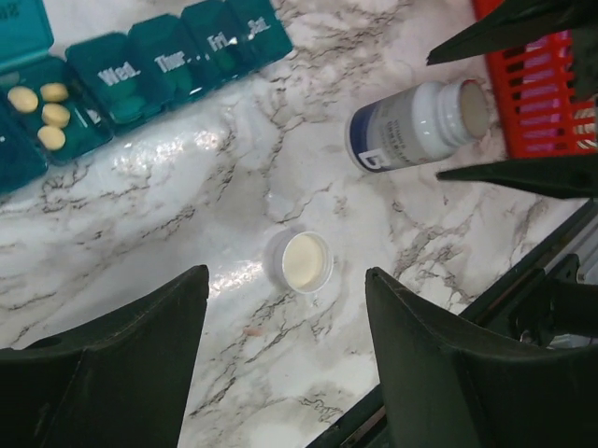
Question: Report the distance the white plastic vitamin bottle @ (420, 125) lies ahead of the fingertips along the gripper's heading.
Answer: Estimated 10.6 centimeters.

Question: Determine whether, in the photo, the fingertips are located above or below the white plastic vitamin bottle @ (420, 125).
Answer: The fingertips appear below the white plastic vitamin bottle @ (420, 125) in the photo.

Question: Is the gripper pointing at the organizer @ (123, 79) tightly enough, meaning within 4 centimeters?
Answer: no

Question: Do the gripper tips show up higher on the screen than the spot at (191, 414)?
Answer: Yes.

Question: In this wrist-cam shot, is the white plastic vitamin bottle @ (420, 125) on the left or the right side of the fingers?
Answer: The white plastic vitamin bottle @ (420, 125)? right.

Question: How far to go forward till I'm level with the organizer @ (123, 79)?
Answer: About 6.7 centimeters, forward only.

